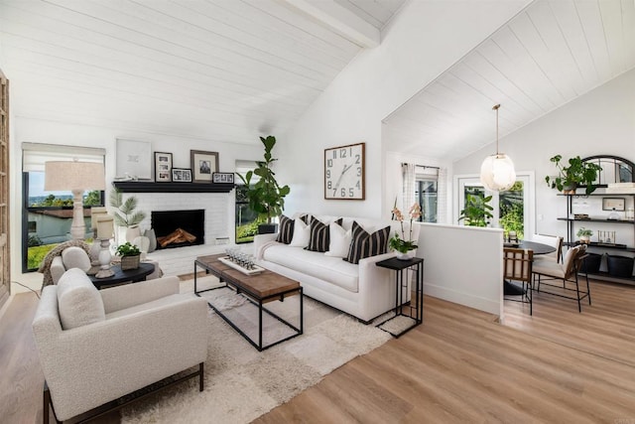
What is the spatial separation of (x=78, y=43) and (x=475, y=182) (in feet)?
22.1

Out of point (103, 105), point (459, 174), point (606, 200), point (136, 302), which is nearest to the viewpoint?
point (136, 302)

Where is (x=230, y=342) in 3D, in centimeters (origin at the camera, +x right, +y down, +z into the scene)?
(-77, 116, 260)

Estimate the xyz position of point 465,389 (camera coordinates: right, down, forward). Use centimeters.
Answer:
(102, 122, 200)

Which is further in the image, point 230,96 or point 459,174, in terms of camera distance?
point 459,174

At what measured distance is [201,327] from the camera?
6.44 ft

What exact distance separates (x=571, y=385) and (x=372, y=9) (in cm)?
413

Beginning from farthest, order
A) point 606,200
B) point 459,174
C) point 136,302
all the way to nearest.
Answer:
1. point 459,174
2. point 606,200
3. point 136,302

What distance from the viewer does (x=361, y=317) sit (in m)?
2.91

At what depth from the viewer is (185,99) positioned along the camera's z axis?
13.9ft

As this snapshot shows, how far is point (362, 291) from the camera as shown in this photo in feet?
9.50

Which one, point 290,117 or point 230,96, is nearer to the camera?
point 230,96

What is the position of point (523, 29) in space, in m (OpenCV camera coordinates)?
(2.15, -1.90, 3.05)

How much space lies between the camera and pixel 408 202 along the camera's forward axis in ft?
16.2

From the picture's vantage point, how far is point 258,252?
14.9 feet

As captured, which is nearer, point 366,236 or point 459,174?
point 366,236

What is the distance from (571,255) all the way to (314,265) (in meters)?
2.94

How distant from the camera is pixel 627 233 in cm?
468

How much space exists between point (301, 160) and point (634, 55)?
5.17 metres

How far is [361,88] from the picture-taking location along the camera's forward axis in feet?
14.0

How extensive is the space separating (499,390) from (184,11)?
4291 millimetres

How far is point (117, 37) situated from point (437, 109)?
394 centimetres

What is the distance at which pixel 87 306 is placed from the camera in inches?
64.2
